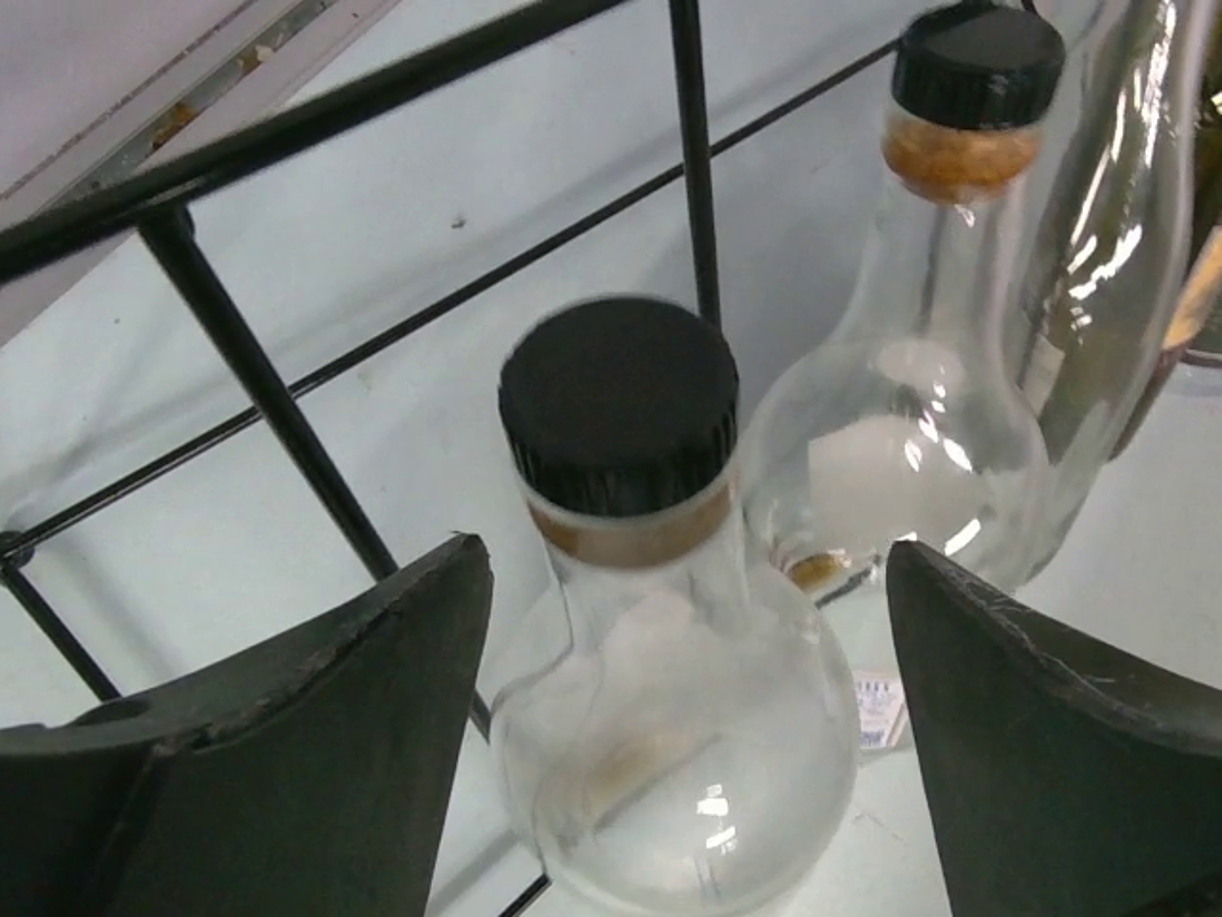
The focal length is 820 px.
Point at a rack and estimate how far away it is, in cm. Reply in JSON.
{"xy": [138, 209], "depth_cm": 9.1}
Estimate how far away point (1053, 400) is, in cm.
26.5
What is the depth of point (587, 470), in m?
0.089
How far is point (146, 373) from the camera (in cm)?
26.3
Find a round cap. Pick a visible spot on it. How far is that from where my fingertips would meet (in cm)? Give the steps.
Where the fingertips would meet: pixel (679, 558), depth ≈ 14.9 cm
Round cap: pixel (617, 396), depth ≈ 9.3 cm
Forward = object depth - fingertip depth = 9.3 - 14.9 = -5.6 cm
Right of the fingertips ≈ -0.6 cm
Down from the fingertips ≈ -2.5 cm
Total distance = √(forward² + right² + down²) = √((-5.6)² + (-0.6)² + (-2.5)²) = 6.2 cm
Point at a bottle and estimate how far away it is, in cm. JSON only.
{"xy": [673, 725], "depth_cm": 17.0}
